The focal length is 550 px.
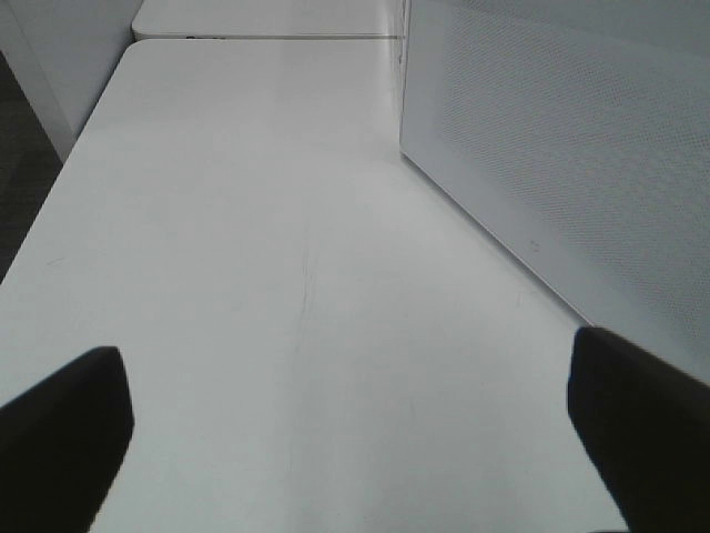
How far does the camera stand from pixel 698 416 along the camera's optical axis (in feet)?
0.270

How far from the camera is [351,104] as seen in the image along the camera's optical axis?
0.651m

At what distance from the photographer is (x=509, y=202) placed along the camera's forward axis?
0.452m

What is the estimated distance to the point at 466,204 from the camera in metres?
0.512

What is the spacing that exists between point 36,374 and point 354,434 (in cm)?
24.1

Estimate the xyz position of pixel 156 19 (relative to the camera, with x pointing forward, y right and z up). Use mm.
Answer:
(848, -301, 342)

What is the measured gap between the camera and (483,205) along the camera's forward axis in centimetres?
49.2

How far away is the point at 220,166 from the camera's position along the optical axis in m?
0.578

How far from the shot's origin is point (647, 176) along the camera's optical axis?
12.78 inches

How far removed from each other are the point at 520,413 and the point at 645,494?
0.300m

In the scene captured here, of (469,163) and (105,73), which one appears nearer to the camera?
(469,163)

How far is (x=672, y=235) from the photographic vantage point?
1.067 feet

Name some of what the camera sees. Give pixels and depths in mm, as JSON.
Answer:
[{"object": "microwave door", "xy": [567, 144], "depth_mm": 370}]

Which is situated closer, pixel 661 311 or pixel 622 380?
pixel 622 380

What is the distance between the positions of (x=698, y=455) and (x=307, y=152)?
1.750 feet

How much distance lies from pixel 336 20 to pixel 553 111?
0.537m

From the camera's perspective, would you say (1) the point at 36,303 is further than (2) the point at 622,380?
Yes

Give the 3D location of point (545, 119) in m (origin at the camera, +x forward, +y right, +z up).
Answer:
(0.380, 0.133, 0.085)
